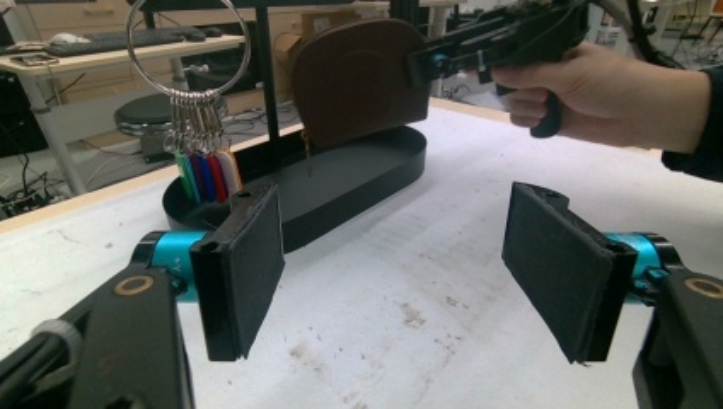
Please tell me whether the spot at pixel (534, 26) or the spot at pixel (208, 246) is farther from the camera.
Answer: the spot at pixel (534, 26)
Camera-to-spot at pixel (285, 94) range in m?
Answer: 2.864 m
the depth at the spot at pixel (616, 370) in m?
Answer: 0.206 m
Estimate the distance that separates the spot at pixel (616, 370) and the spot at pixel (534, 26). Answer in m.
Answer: 0.225 m
